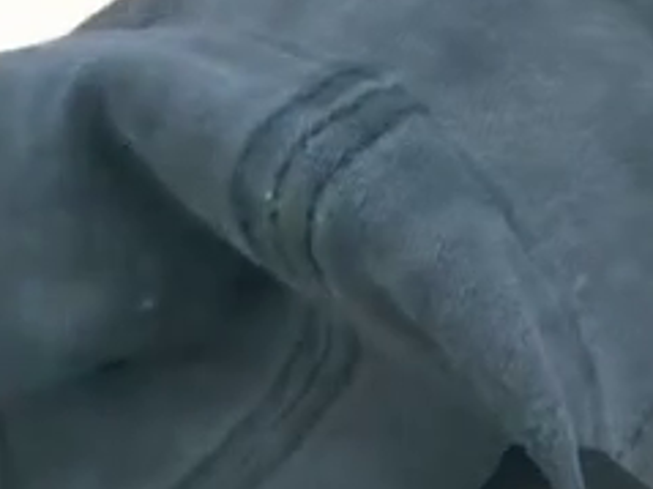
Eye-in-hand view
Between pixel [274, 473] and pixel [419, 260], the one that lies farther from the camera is pixel [274, 473].
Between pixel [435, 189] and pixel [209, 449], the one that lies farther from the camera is pixel [209, 449].
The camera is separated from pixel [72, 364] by 5.2 inches.
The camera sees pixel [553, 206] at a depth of 4.5 inches.
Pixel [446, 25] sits 5.0 inches from the camera.
